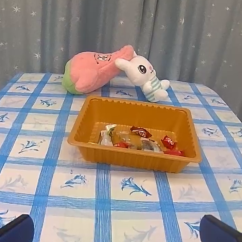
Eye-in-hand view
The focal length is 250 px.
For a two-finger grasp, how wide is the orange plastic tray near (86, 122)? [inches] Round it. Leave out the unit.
11
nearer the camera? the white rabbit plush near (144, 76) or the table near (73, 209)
table
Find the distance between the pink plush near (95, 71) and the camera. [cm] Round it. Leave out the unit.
75
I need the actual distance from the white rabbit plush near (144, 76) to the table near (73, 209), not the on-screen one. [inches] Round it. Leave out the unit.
19
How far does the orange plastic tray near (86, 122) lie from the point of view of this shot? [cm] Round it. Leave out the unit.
60
